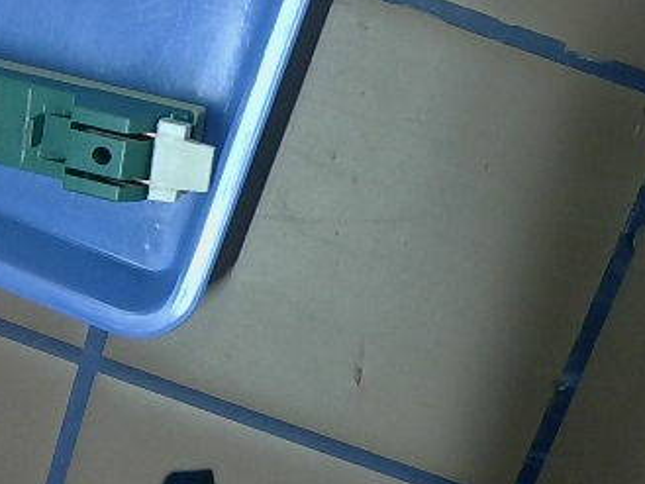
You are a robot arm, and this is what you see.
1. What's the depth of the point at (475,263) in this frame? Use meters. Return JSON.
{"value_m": 0.456}
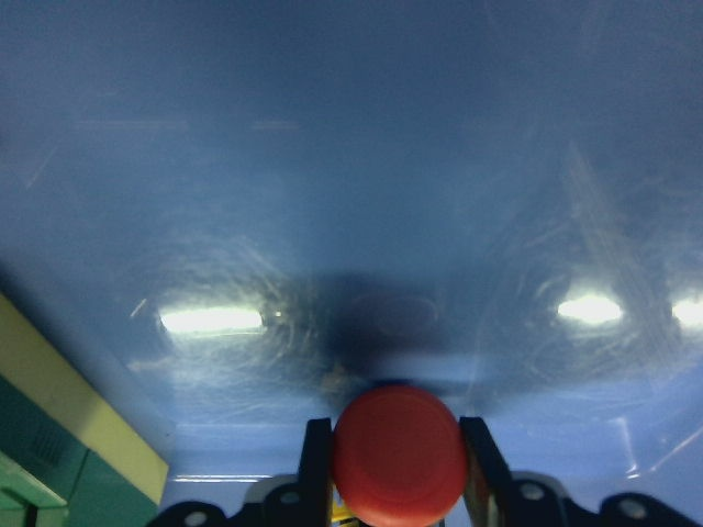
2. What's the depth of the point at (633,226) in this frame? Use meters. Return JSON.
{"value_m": 0.107}
